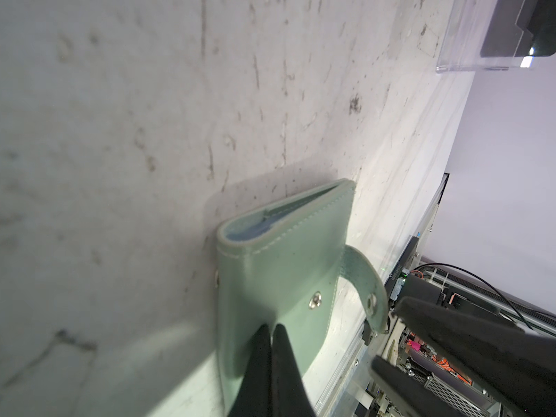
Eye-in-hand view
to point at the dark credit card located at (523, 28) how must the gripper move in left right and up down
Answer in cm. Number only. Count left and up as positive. [-20.5, +12.3]
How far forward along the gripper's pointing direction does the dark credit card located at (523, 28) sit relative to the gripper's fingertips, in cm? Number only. 16.9
